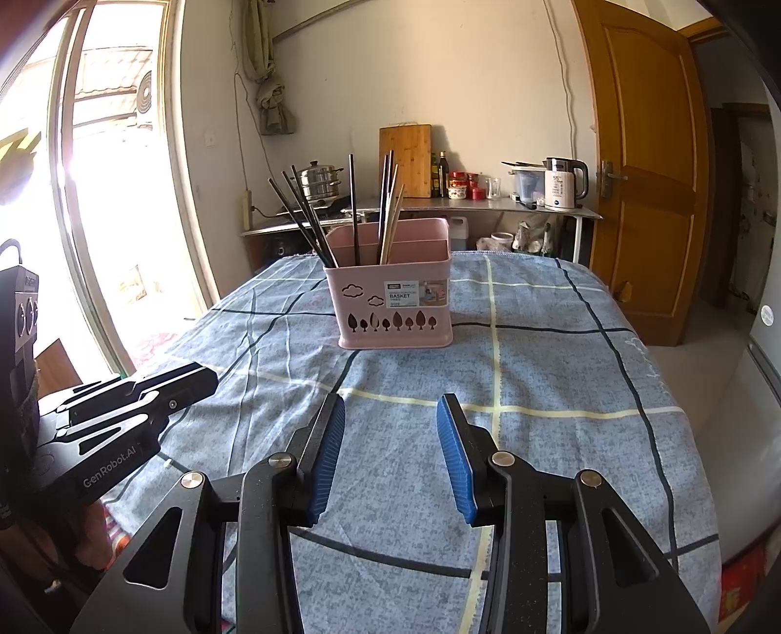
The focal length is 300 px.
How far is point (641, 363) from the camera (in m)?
0.27
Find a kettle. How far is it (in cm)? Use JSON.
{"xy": [562, 194], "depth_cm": 102.8}
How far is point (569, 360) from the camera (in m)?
0.30
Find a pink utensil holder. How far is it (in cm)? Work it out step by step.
Location: (394, 305)
Opposite edges: (329, 286), (448, 282)
Span in pixels = sqrt((448 - 329)^2 + (286 - 282)^2) = 119 px
Physical span ≈ 13.8 cm
Distance = focal length * physical span / span in pixels = 300 * 13.8 / 119 = 34.8 cm
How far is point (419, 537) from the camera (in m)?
0.17
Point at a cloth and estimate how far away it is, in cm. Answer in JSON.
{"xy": [543, 362], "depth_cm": 30.9}
